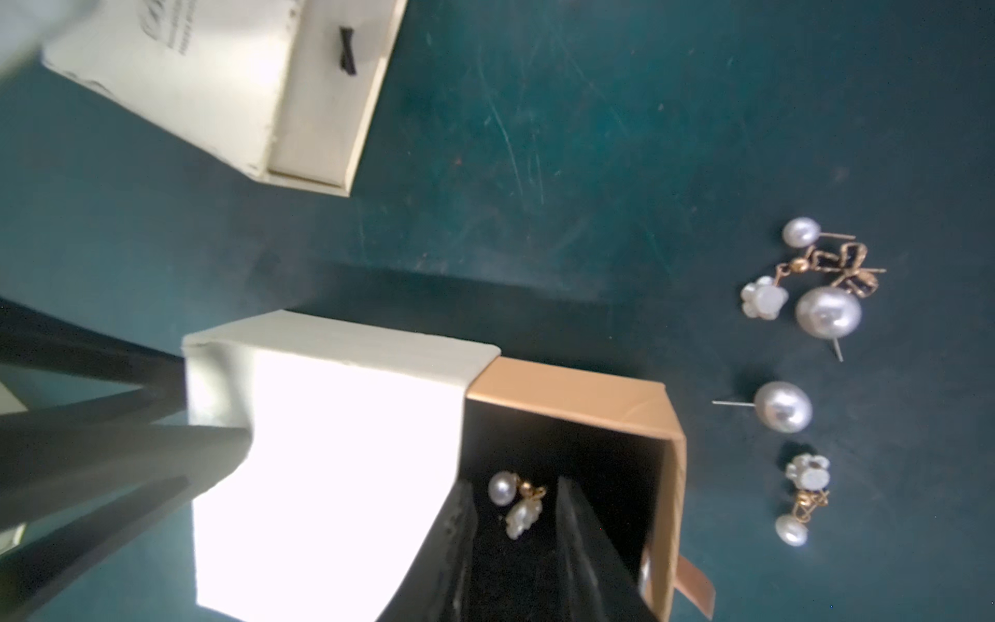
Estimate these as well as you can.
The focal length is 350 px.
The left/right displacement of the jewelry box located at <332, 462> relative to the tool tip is 5.0cm to the left.
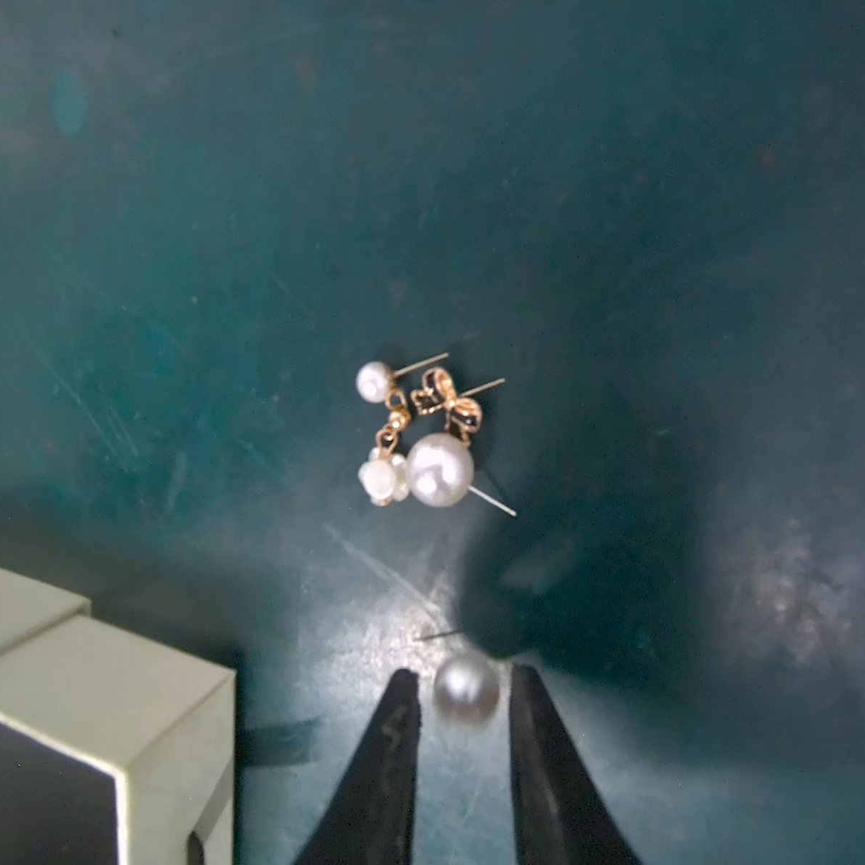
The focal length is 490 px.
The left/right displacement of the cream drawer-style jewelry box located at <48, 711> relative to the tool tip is 8.7cm to the left.
